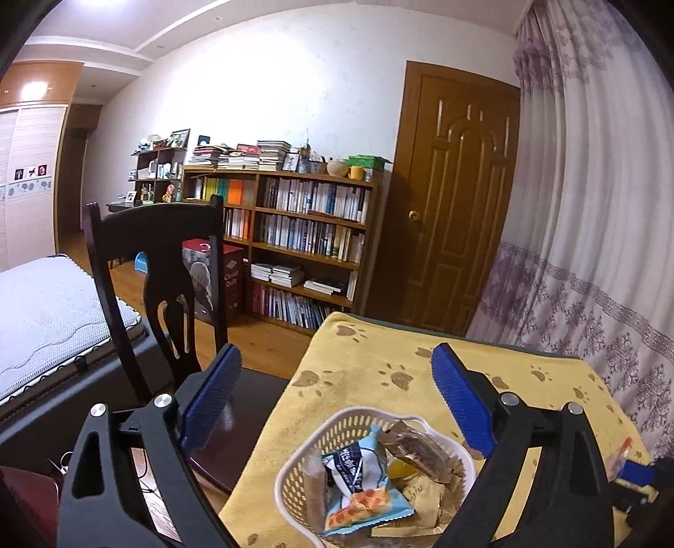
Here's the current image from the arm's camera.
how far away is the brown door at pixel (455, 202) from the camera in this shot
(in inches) 60.9
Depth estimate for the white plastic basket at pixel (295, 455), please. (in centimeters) 18.3
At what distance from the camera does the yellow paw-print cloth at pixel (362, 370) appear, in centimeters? 40.7
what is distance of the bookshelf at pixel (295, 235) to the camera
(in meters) 1.756
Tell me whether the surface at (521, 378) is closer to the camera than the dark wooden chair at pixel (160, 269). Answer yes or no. yes
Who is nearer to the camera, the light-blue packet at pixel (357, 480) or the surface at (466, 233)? light-blue packet at pixel (357, 480)
